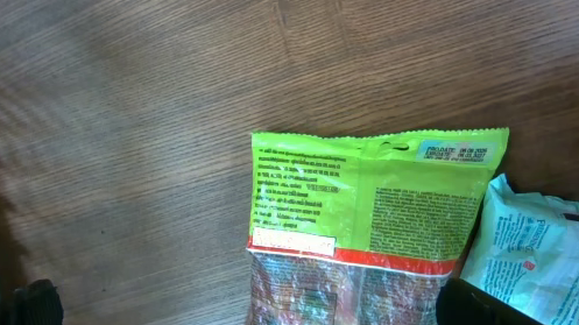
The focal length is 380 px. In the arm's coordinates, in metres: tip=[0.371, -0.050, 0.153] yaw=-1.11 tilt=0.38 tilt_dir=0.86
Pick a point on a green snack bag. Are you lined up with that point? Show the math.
Green snack bag: pixel (368, 200)
Where the gripper would land: (285, 200)
Error right in the image: about 0.049 m
Error up in the image: about 0.001 m
Image right, in the arm's axes = (cos(yaw), sin(yaw)) = (cos(-1.11), sin(-1.11)) = (0.445, -0.896)
Image up, in the arm's axes = (-sin(yaw), cos(yaw)) = (0.896, 0.445)
Move = error right * image right + error up * image up = 0.049 * (0.445, -0.896) + 0.001 * (0.896, 0.445) = (0.023, -0.043) m
Goal = tip + move = (0.371, -0.050) + (0.023, -0.043) = (0.394, -0.093) m
Length of the move = sqrt(0.023^2 + (-0.043)^2) = 0.049 m
Lined up (within 0.02 m)? 0.049 >= 0.02, so no
